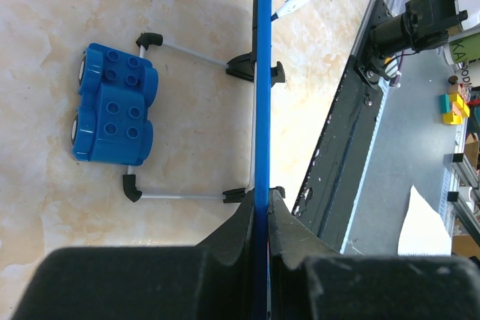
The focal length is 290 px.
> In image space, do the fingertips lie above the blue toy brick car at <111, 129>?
no
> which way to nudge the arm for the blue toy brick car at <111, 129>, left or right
left
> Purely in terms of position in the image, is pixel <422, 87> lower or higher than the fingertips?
higher
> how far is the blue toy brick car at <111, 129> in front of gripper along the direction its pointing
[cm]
7.5
